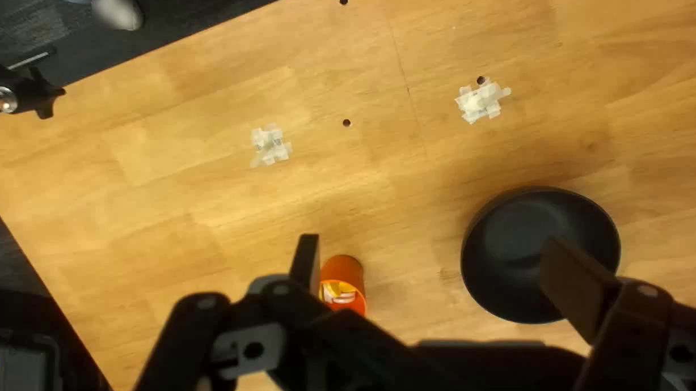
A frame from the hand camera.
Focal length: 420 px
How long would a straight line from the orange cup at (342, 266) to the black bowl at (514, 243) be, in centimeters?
21.9 cm
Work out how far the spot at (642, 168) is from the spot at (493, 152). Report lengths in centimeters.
17.0 cm
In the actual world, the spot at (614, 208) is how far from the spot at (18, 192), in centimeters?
79.2 cm
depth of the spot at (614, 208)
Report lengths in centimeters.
50.3 cm
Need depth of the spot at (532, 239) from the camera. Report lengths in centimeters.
51.9 cm
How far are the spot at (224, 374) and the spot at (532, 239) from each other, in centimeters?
48.6 cm
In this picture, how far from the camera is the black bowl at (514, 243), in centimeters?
52.4 cm
